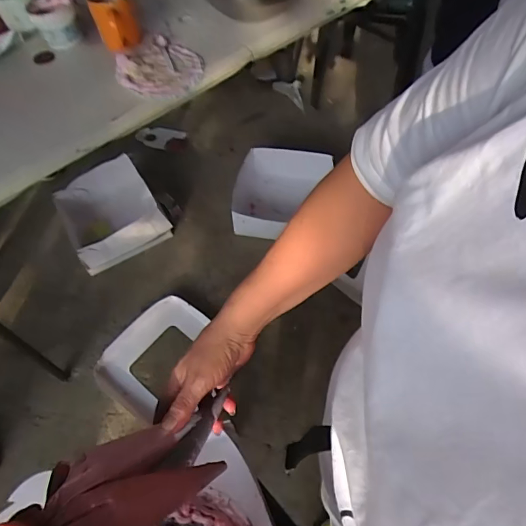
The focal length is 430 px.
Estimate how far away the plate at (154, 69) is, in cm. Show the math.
Opposite edges: (115, 65), (205, 65)
Actual size ≈ 17.0 cm
Size in the image = 205 − 115 = 90 px
Depth = focal length × actual size ÷ size in the image = 430 × 17.0 ÷ 90 = 81.2 cm
